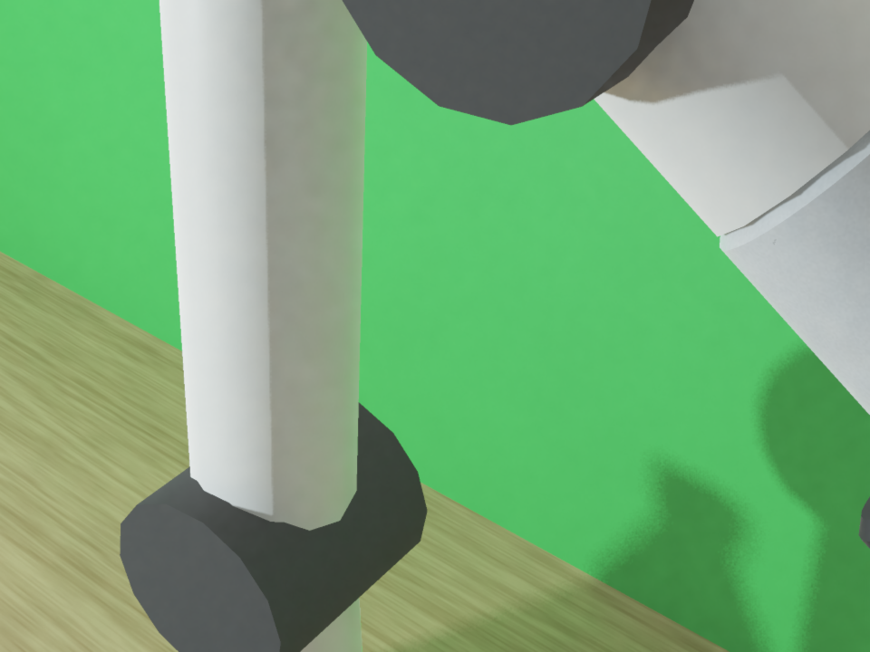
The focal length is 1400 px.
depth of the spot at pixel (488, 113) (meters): 0.26
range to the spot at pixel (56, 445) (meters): 0.87
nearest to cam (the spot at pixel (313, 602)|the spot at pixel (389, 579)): spot at pixel (313, 602)
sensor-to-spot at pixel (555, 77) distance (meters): 0.25
